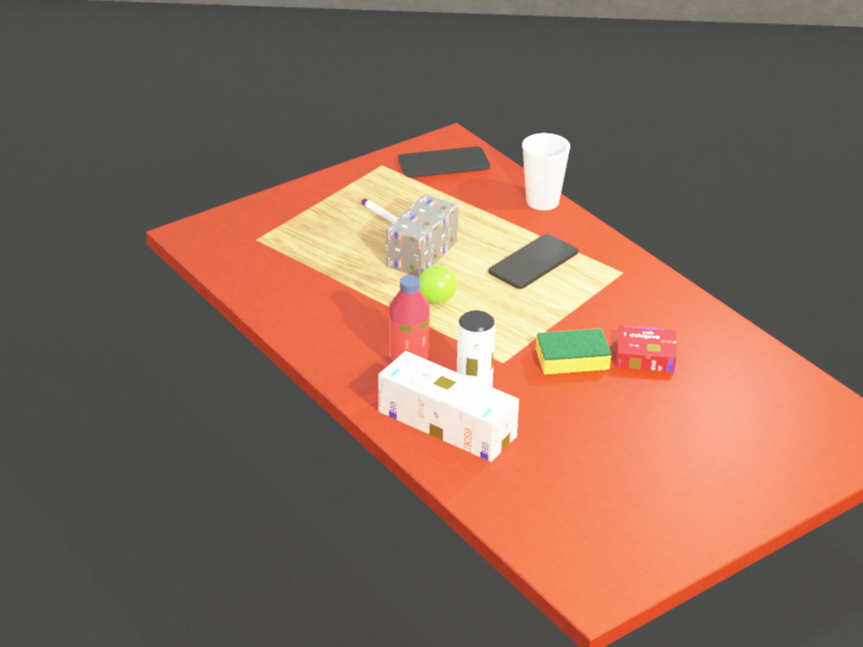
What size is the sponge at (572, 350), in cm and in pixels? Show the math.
Physical size ≈ 10.9 cm
Edge pixels: (538, 353), (609, 348)
Apparent size = √((609 - 538)² + (353 - 348)²) = 71 px
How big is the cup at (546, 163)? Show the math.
Physical size ≈ 13.0 cm
Edge pixels: (546, 134), (546, 209)
Apparent size = 209 - 134 = 75 px
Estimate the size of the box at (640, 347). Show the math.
Physical size ≈ 8.8 cm
Edge pixels: (617, 346), (675, 350)
Apparent size = √((675 - 617)² + (350 - 346)²) = 58 px
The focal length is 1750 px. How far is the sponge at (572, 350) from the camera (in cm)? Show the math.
Depth = focal length · physical size / apparent size = 1750 · 10.9 / 71 = 268.7 cm
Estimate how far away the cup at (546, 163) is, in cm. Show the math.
Depth = focal length · physical size / apparent size = 1750 · 13.0 / 75 = 303.3 cm
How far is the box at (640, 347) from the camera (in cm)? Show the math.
Depth = focal length · physical size / apparent size = 1750 · 8.8 / 58 = 265.5 cm
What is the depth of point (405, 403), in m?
2.533
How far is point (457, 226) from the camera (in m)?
2.927
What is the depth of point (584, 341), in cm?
267.3
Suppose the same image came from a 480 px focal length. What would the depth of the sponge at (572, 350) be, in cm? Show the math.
Depth = focal length · physical size / apparent size = 480 · 10.9 / 71 = 73.7 cm
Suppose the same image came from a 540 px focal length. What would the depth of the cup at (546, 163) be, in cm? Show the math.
Depth = focal length · physical size / apparent size = 540 · 13.0 / 75 = 93.6 cm
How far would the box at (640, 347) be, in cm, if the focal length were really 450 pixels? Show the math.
Depth = focal length · physical size / apparent size = 450 · 8.8 / 58 = 68.3 cm
